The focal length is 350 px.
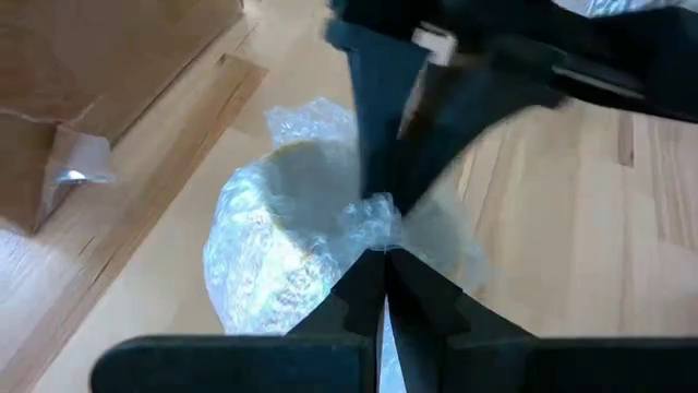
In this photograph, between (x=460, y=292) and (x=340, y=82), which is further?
(x=340, y=82)

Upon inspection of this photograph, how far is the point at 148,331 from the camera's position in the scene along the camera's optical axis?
19.7cm

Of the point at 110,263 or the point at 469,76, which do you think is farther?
the point at 110,263

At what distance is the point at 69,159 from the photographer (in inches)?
8.50

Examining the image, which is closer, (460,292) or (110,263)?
(460,292)

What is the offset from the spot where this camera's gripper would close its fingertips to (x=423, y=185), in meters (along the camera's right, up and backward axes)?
(0.017, 0.025, -0.026)

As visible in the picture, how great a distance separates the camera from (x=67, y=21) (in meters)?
0.188

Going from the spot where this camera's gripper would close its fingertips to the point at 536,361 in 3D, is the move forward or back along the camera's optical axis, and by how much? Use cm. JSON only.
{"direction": "back", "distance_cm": 7.5}

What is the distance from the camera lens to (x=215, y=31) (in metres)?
0.294

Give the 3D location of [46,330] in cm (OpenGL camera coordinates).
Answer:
(-16.9, -7.2, -19.4)

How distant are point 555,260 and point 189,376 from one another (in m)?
0.252

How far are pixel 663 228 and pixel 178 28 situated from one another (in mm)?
383

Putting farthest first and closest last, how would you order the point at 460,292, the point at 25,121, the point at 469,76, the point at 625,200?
the point at 625,200
the point at 25,121
the point at 469,76
the point at 460,292

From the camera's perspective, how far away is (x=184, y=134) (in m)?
0.253

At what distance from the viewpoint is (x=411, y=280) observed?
0.081 meters

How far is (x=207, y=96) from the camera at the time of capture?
26.9cm

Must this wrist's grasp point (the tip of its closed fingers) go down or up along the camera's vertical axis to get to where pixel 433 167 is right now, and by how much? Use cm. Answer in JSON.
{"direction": "up", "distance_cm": 3.1}

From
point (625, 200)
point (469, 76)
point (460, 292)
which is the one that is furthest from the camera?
point (625, 200)

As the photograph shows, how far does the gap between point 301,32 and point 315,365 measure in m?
0.321

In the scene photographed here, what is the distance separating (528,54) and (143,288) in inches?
8.84

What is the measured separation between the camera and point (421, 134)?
0.413 ft

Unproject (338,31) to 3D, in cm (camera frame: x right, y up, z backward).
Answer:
(-0.4, 5.2, -10.8)

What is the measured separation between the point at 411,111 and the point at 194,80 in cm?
21.6

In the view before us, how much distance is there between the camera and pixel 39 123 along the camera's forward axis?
196 millimetres

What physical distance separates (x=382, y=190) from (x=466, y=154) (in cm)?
15.5

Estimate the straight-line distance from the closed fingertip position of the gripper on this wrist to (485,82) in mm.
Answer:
65

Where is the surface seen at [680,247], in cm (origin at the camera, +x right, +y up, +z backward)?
(23.0, -3.3, -24.6)
